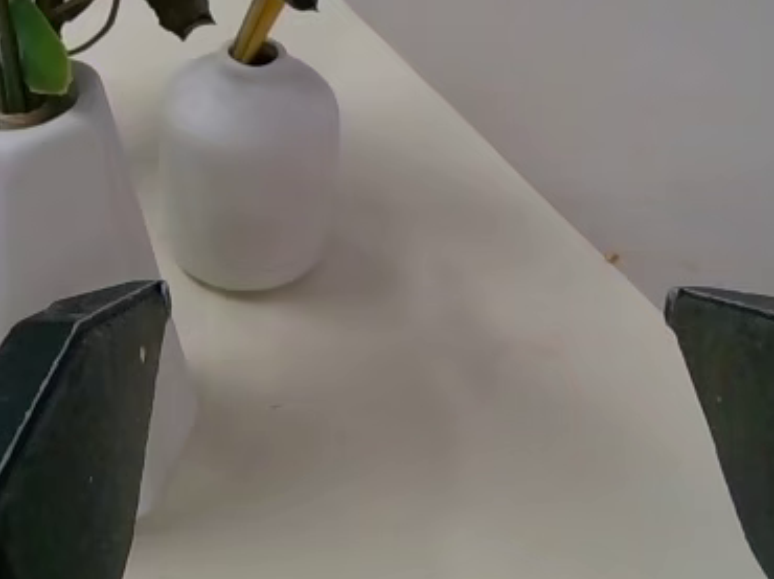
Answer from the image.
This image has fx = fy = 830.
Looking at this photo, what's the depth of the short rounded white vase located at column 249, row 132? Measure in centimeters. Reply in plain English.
In camera coordinates, the short rounded white vase located at column 249, row 132 has a depth of 29.9 cm.
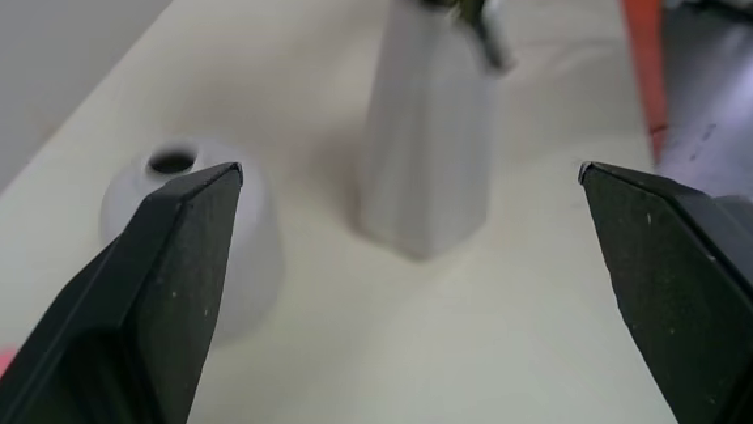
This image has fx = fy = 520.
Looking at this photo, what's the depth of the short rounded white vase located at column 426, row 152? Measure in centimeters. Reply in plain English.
In camera coordinates, the short rounded white vase located at column 426, row 152 has a depth of 22.3 cm.
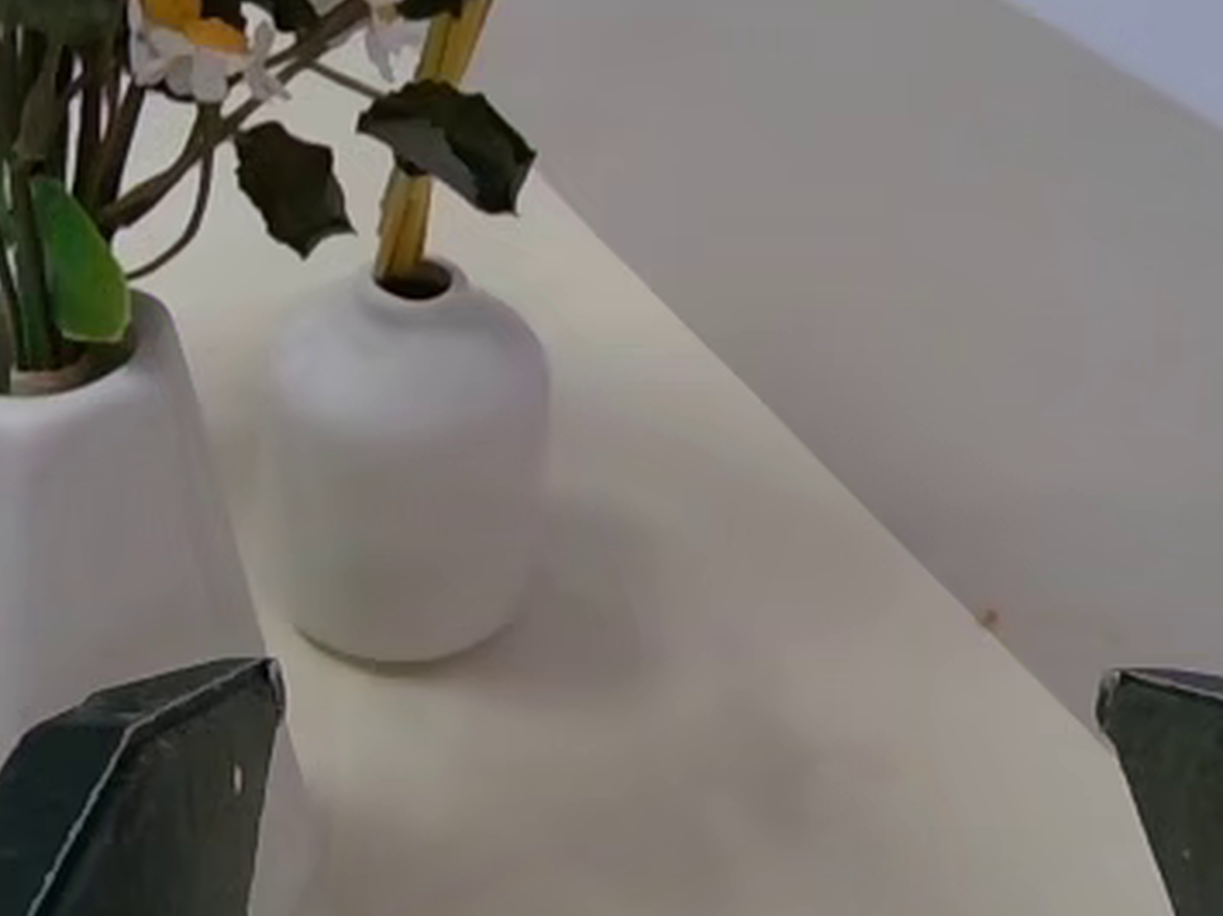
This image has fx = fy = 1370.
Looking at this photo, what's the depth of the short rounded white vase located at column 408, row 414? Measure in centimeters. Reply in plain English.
In camera coordinates, the short rounded white vase located at column 408, row 414 has a depth of 30.9 cm.
